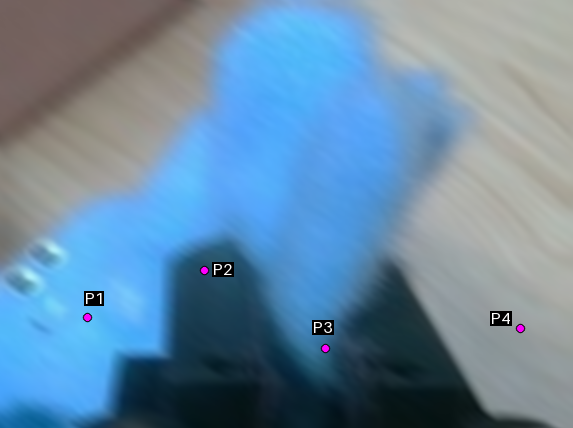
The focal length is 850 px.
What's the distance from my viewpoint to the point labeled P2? 9.1 centimetres
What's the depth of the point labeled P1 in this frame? 11.1 centimetres
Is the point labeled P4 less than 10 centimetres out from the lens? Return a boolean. false
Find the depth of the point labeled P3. 8.7 centimetres
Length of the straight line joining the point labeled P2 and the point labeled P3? 1.5 centimetres
